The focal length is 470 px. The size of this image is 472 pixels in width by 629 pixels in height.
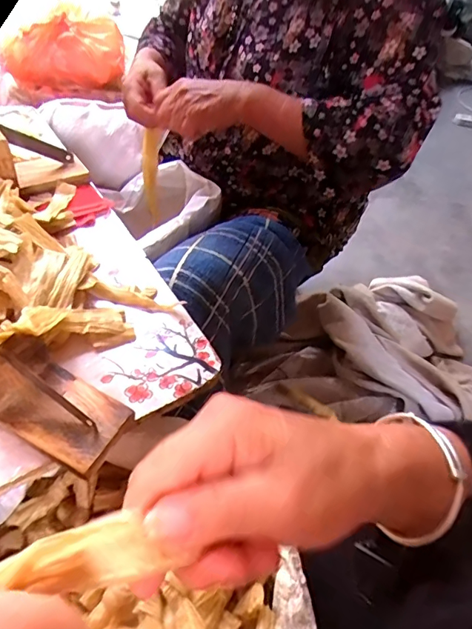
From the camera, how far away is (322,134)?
1.816ft

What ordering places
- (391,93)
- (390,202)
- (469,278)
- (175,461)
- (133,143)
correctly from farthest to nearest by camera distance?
(390,202)
(469,278)
(133,143)
(391,93)
(175,461)

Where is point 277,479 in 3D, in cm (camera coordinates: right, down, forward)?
(1.6, 6.3, 18.3)

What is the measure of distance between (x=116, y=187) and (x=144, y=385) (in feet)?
1.652

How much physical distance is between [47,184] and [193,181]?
0.800 feet

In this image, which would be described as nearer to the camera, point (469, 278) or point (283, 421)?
point (283, 421)

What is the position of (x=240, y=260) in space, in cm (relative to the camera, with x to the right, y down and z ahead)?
(0.6, -7.1, 60.8)

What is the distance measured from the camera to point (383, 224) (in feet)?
4.863

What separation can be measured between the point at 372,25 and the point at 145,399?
0.488m

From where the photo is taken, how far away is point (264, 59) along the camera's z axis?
23.17 inches

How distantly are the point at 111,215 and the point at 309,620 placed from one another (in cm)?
45.2

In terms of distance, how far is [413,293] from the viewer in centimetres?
101.3

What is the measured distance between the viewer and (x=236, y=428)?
7.52 inches

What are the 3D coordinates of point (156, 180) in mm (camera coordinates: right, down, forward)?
(-137, -232, 793)

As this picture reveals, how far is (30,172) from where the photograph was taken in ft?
1.870

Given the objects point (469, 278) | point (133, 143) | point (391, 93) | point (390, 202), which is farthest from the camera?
point (390, 202)

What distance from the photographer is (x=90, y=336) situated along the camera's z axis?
436mm

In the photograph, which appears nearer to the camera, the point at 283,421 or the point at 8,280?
the point at 283,421

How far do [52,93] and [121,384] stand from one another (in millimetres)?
737

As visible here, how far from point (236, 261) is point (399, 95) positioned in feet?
0.917

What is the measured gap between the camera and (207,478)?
0.189 meters

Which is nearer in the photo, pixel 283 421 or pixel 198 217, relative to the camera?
pixel 283 421

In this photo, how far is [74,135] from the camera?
2.462 ft
